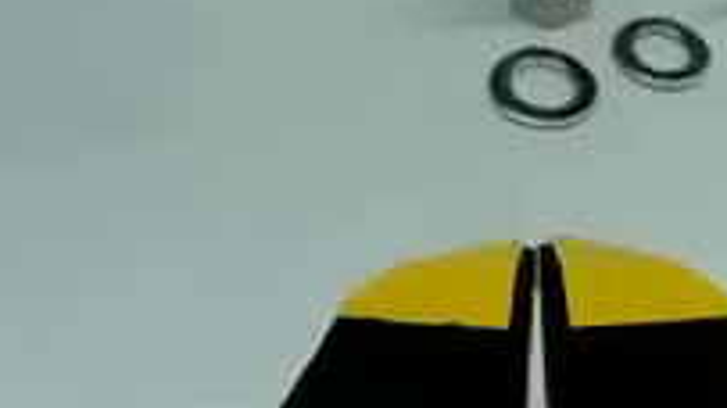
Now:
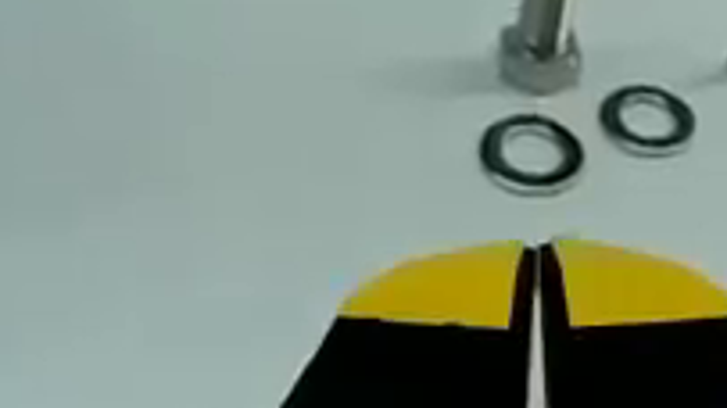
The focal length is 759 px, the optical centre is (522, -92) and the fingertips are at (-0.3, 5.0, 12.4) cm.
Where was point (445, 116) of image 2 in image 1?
[454, 48]
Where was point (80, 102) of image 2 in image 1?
[81, 49]
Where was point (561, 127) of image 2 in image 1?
[573, 60]
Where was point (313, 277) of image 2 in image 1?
[321, 224]
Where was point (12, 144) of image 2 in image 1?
[12, 96]
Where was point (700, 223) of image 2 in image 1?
[713, 162]
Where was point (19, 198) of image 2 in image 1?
[19, 151]
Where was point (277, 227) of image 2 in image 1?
[284, 173]
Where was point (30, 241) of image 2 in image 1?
[31, 196]
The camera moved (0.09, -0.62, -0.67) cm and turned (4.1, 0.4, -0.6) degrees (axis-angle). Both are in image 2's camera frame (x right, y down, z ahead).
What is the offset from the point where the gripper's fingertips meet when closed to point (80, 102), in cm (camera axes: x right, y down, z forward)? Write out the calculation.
Match in image 1: (81, 49)
Lens distortion: too large to triangulate
Depth by eye ≈ 23.6 cm
Right of the camera ≈ -16.1 cm
Down from the camera ≈ 7.0 cm
Offset = (right, down, depth) − fingertips = (-16.1, 7.0, 23.6) − (-0.3, 5.0, 12.4) = (-15.8, 2.0, 11.2) cm
If I closed now, would that point be between the fingertips? no
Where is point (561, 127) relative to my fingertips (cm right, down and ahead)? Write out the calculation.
Match in image 1: (573, 60)
Lens distortion: small
Without the rotation = (573, 60) rotated by (-4.1, -0.4, 0.6) degrees = (567, 118)
Disparity in y = 118 − 127 = -9 px, too small to triangulate
Depth by eye ≈ 26.7 cm
Right of the camera ≈ 1.4 cm
Down from the camera ≈ 7.9 cm
Offset = (right, down, depth) − fingertips = (1.4, 7.9, 26.7) − (-0.3, 5.0, 12.4) = (1.7, 2.9, 14.3) cm
If I closed now, would that point be between the fingertips? no
